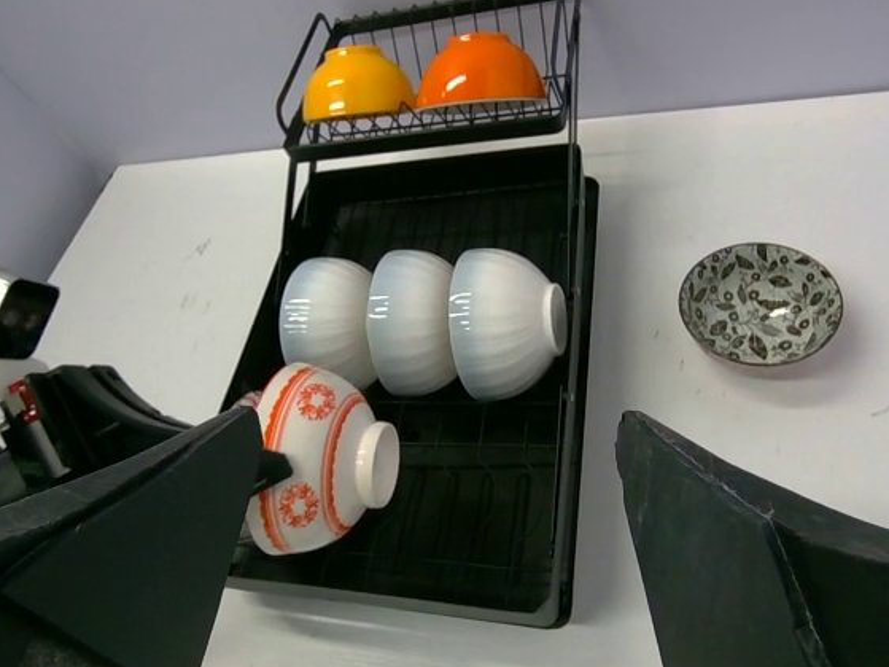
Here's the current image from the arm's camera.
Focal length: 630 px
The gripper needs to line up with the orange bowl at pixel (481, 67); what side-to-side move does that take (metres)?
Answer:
Maybe 0.022m to the right.
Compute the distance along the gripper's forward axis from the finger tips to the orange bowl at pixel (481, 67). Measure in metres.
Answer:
Roughly 0.426m ahead of the tips.
